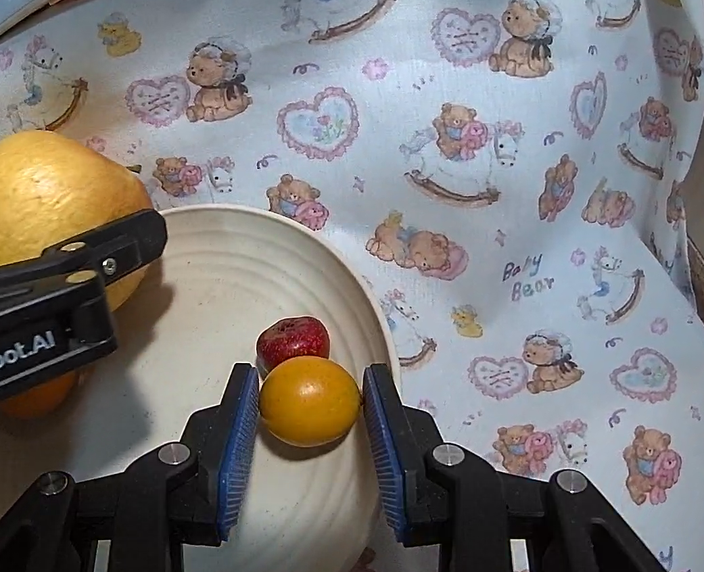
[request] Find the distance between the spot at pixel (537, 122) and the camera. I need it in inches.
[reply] 6 inches
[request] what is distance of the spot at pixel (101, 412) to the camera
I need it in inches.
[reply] 6 inches
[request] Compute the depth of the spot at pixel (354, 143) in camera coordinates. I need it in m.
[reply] 0.17 meters
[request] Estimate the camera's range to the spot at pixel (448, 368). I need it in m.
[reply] 0.18 meters
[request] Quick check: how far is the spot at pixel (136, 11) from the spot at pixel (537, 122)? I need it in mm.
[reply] 168 millimeters
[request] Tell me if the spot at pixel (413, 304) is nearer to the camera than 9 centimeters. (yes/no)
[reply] no
